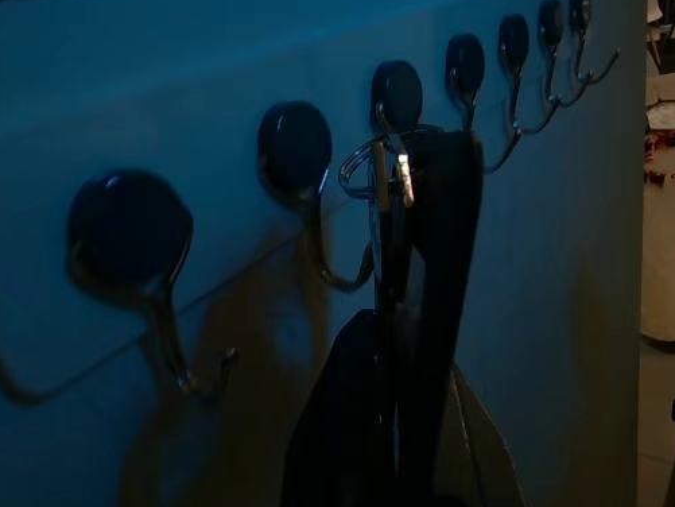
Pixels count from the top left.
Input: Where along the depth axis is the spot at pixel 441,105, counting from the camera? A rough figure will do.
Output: 0.17 m
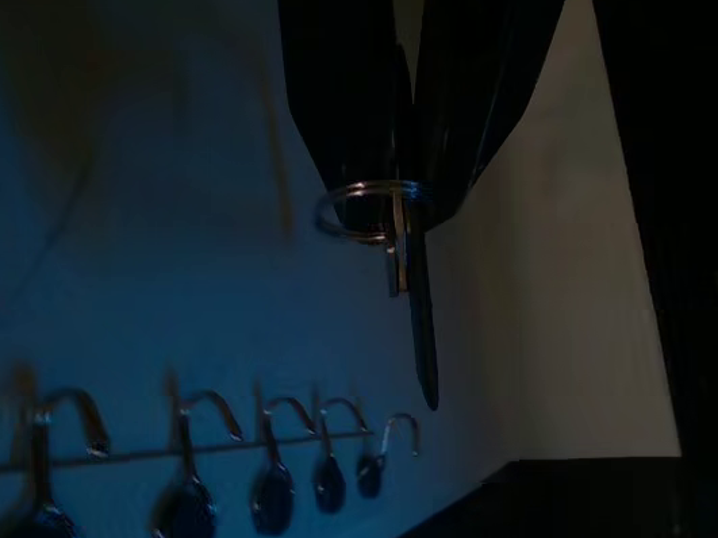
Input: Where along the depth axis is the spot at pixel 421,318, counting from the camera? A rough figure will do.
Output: 0.10 m
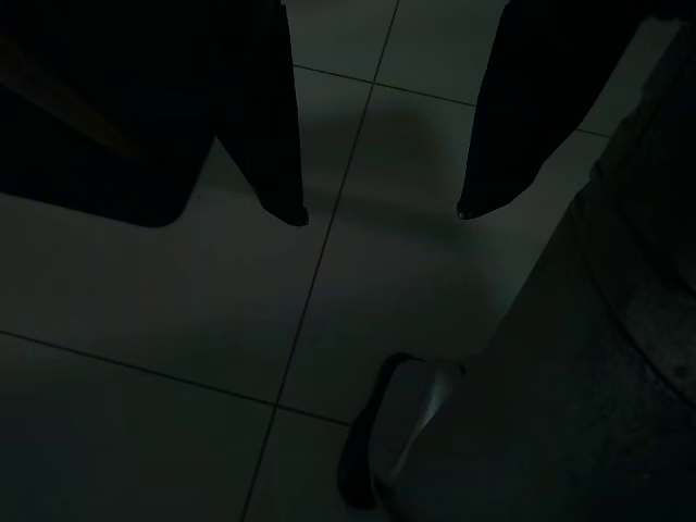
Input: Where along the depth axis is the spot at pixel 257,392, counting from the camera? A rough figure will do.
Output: 0.54 m
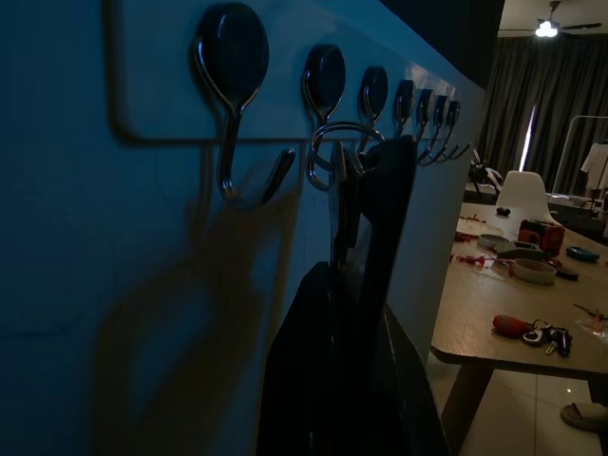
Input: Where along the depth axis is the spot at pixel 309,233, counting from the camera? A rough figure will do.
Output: 0.15 m
